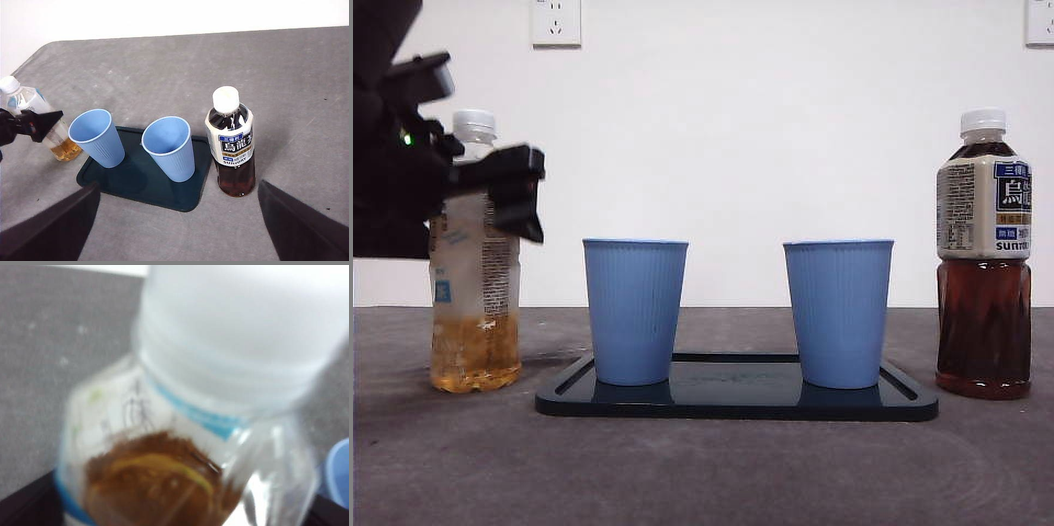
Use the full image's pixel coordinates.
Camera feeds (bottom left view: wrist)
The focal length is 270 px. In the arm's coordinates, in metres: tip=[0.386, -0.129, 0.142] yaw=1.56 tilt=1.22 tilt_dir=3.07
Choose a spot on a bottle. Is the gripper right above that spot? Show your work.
Bottle: pixel (164, 485)
Going straight down, the gripper lands at: (152, 513)
Gap right in the image ≈ 0.009 m
Gap up in the image ≈ 0.025 m
Image right, in the arm's axes = (cos(yaw), sin(yaw)) = (cos(1.56), sin(1.56)) = (0.011, 1.000)
Image up, in the arm's axes = (-sin(yaw), cos(yaw)) = (-1.000, 0.011)
Move = gap right × image right + gap up × image up = 0.009 × (0.011, 1.000) + 0.025 × (-1.000, 0.011) = (-0.025, 0.009) m
Goal = tip + move = (0.386, -0.129) + (-0.025, 0.009) = (0.361, -0.120) m
Length of the move = √((-0.025)² + 0.009²) = 0.027 m
Lined up (within 0.02 m)? 0.027 ≥ 0.02, so no
